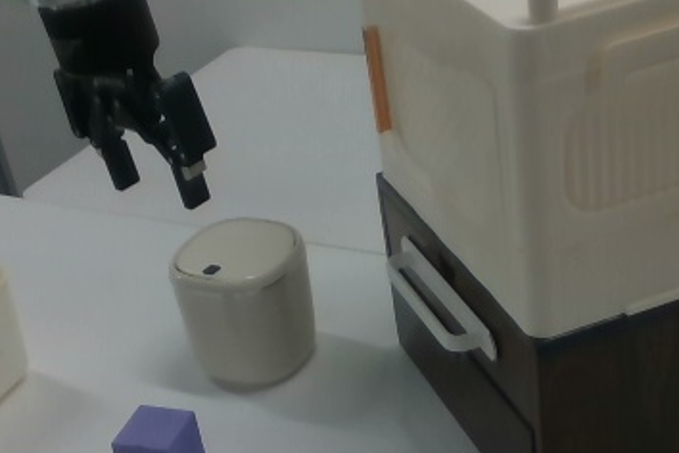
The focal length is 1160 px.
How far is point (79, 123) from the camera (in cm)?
92.0
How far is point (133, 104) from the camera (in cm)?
85.1
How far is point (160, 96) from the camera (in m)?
0.82
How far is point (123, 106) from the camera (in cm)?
84.8
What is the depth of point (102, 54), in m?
0.82
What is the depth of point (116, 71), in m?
0.84
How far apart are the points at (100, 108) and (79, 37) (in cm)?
7.2
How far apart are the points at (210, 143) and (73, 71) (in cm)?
10.8
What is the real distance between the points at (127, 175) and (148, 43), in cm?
13.9
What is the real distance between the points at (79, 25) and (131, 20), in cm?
3.7
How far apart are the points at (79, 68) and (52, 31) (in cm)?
3.0
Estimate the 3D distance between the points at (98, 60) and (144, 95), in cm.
4.0
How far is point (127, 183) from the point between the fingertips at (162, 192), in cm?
4.3
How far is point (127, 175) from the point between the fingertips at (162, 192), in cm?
4.4
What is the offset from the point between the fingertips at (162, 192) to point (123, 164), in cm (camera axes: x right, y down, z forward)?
-3.4, -2.5, 2.0
